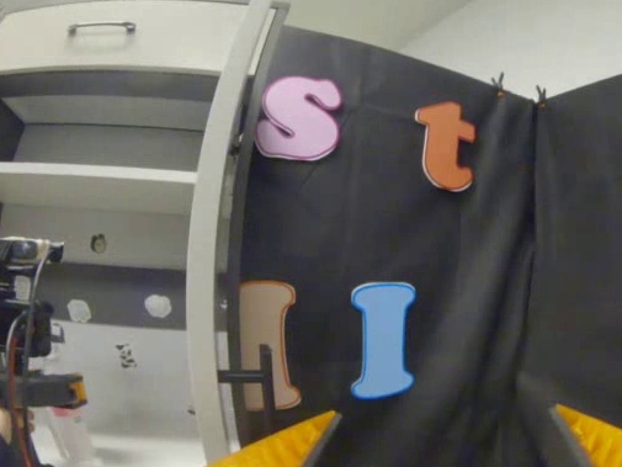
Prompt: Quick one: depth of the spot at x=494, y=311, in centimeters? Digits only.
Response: 83.6

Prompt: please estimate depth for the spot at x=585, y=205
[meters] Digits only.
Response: 0.741

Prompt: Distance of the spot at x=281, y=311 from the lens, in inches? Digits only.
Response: 31.0

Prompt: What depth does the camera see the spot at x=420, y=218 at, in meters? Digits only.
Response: 0.864

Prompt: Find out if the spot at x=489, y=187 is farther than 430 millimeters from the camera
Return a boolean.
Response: True

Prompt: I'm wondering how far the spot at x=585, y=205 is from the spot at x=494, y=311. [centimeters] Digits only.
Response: 35.9

